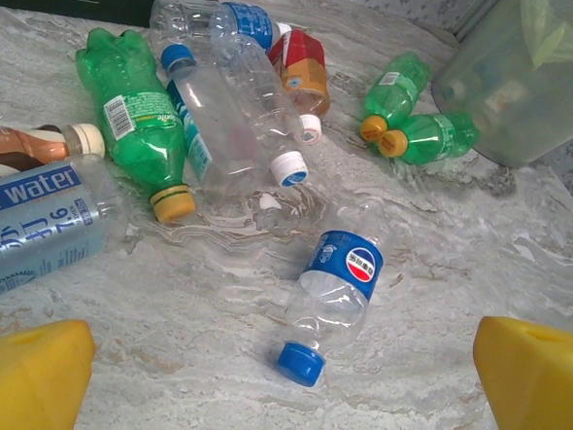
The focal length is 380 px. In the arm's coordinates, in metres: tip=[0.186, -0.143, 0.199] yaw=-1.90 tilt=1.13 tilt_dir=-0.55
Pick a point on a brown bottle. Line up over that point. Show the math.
Brown bottle: pixel (19, 142)
Where the gripper would land: (153, 421)
Offset right in the picture ≈ -0.121 m
Offset up in the picture ≈ 0.148 m
Picture right, in the arm's axes = (cos(yaw), sin(yaw)) = (cos(-1.90), sin(-1.90)) = (-0.323, -0.946)
Picture up, in the arm's axes = (-sin(yaw), cos(yaw)) = (0.946, -0.323)
Move = offset right × picture right + offset up × picture up = -0.121 × (-0.323, -0.946) + 0.148 × (0.946, -0.323) = (0.179, 0.067) m
Goal = tip + move = (0.186, -0.143) + (0.179, 0.067) = (0.365, -0.076) m
Distance to move = √(0.179² + 0.067²) = 0.191 m
Lined up already (within 0.02 m)? 0.191 ≥ 0.02, so no
